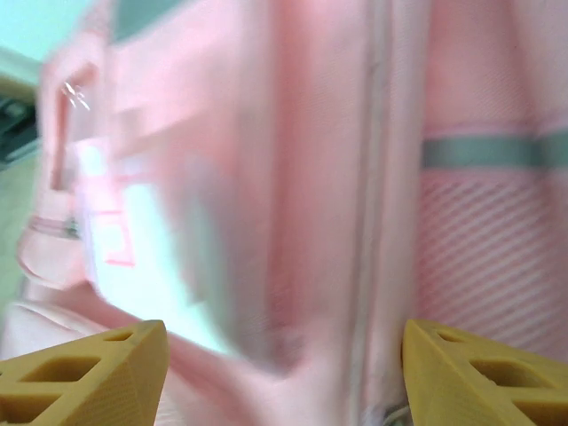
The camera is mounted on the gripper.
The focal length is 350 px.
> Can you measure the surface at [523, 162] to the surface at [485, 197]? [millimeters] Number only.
13
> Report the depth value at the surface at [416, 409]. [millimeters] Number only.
84
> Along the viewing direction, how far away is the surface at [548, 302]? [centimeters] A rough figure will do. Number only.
9
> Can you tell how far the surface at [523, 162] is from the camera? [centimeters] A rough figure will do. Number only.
9
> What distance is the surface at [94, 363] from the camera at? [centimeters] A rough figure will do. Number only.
7
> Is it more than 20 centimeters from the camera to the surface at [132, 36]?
no
